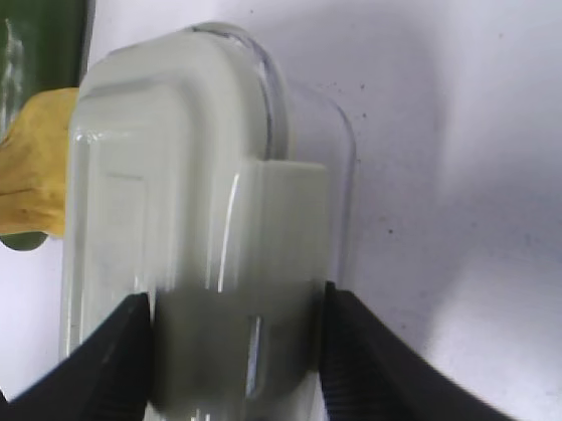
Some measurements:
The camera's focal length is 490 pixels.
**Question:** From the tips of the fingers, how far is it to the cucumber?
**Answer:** 21 cm

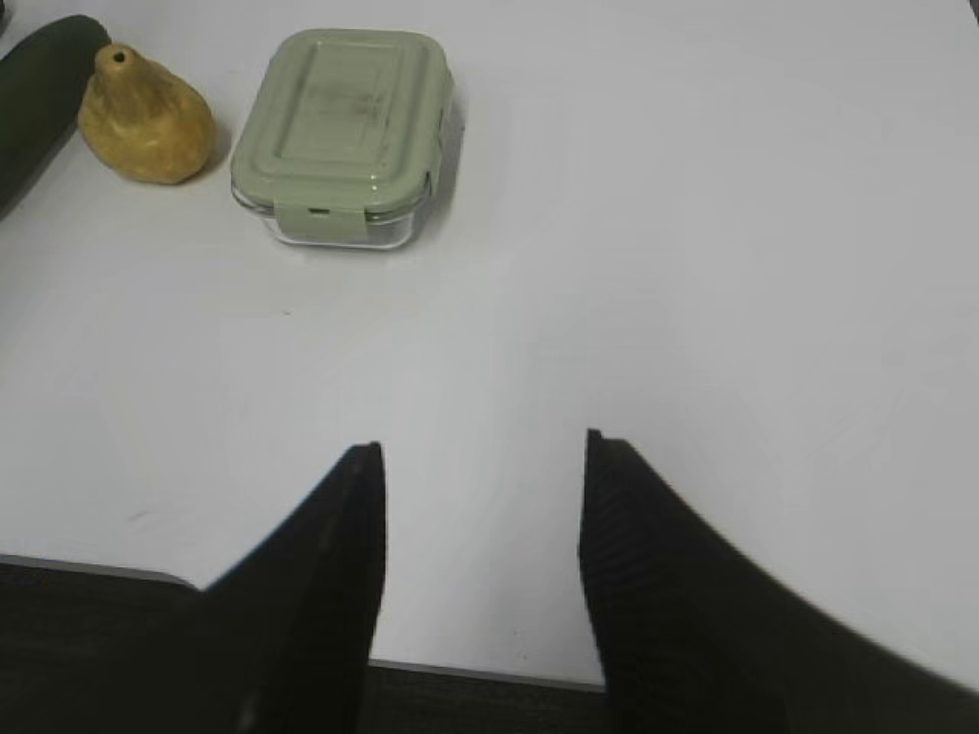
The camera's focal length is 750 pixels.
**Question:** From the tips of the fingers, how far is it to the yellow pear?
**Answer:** 38 cm

